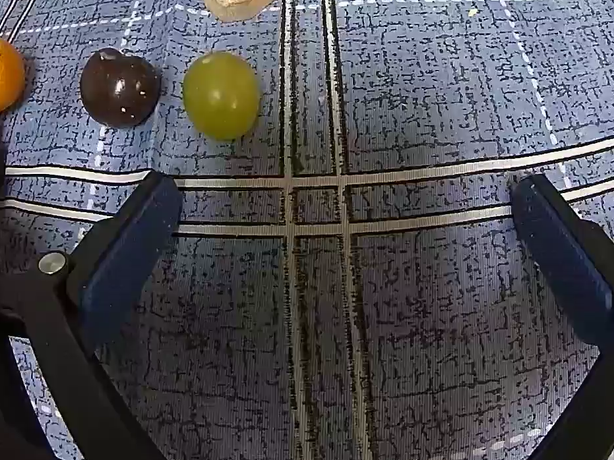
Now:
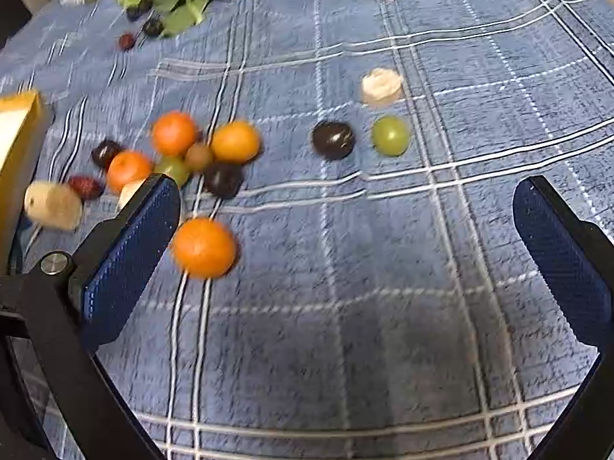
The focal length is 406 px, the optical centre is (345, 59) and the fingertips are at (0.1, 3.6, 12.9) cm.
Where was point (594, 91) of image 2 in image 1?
out of view
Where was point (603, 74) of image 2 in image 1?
out of view
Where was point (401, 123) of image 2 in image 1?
[248, 67]
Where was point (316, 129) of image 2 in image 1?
[89, 65]
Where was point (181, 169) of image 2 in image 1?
out of view
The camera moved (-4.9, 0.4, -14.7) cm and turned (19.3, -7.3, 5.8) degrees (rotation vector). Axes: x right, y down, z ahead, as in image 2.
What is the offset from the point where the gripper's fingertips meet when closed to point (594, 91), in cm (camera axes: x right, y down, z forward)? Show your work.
In image 1: out of view, so can't triangulate
Depth ≈ 26.0 cm
Right of the camera ≈ 18.5 cm
Down from the camera ≈ 2.4 cm
Offset = (right, down, depth) - fingertips = (18.5, 2.4, 26.0) - (0.1, 3.6, 12.9) = (18.4, -1.2, 13.1) cm
Is that point where the fingertips would close? no
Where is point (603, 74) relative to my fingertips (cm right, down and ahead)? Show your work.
In image 1: out of view, so can't triangulate
Depth ≈ 27.0 cm
Right of the camera ≈ 20.1 cm
Down from the camera ≈ 1.1 cm
Offset = (right, down, depth) - fingertips = (20.1, 1.1, 27.0) - (0.1, 3.6, 12.9) = (20.0, -2.5, 14.1) cm
Is that point where the fingertips would close? no
